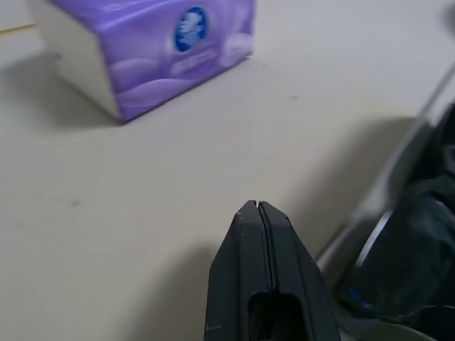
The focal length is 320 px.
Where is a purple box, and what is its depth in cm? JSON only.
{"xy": [163, 53], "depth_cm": 19.0}
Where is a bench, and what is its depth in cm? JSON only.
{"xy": [154, 185], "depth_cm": 17.4}
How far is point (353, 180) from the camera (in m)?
0.173
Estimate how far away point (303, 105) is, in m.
0.216
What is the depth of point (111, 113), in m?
0.205
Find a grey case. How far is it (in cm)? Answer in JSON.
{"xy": [349, 243], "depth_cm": 14.9}
